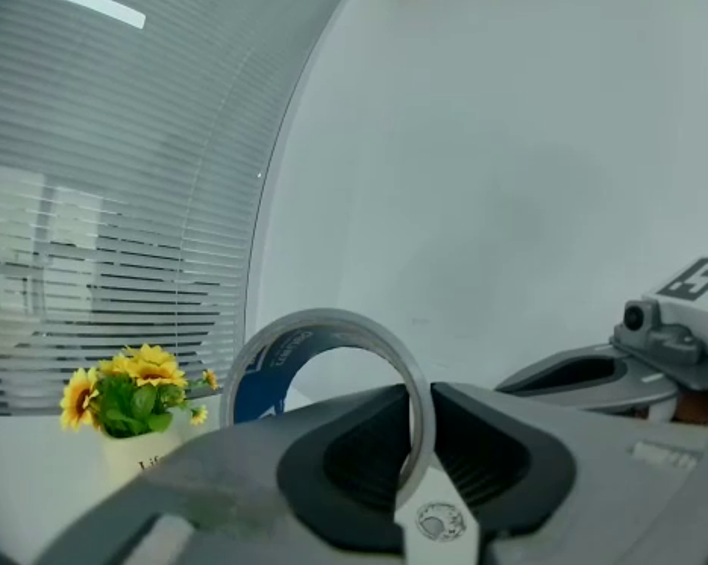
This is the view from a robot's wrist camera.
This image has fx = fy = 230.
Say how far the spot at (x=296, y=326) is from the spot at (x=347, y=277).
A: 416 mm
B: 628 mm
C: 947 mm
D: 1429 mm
B
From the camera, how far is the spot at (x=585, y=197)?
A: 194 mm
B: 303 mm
B
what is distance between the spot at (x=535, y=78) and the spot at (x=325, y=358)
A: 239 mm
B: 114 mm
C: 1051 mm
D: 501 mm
C
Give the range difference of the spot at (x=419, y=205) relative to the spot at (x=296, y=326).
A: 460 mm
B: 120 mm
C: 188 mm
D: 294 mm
A
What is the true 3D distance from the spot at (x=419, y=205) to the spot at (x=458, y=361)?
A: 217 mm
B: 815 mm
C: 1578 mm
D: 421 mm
D
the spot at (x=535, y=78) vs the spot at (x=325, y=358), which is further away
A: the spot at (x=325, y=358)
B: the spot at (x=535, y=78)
A
